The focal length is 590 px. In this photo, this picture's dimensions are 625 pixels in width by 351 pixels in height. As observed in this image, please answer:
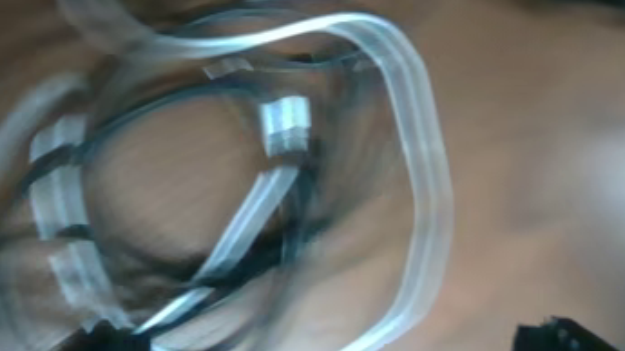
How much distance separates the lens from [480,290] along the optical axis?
1.056 ft

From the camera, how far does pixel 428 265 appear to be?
0.309 meters

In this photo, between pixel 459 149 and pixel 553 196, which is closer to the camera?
pixel 459 149

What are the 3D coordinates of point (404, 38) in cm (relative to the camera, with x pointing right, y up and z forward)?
(5.0, 7.3, 31.1)

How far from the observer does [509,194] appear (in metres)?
0.335

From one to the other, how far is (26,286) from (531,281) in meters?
0.260

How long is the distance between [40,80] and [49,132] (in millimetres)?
21

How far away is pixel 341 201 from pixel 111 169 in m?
0.108

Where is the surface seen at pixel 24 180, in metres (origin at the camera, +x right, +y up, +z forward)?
(-0.112, -0.002, 0.233)

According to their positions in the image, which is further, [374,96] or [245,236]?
[374,96]

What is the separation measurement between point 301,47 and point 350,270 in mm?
111

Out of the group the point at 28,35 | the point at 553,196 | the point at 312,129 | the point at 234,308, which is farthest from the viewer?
the point at 553,196

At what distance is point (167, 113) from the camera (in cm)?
25.7

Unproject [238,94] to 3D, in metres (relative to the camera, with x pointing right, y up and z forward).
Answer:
(-0.034, 0.037, 0.271)

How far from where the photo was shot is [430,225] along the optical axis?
31.1cm

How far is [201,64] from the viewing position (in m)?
0.264

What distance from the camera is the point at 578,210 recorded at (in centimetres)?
35.7

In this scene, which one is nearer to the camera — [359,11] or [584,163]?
[359,11]

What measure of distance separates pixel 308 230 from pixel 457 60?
0.426ft

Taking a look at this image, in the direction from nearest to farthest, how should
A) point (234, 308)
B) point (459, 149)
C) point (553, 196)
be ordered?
point (234, 308), point (459, 149), point (553, 196)

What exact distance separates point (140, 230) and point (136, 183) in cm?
2.0

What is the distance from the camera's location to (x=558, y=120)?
354mm

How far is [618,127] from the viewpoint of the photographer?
37.6 cm
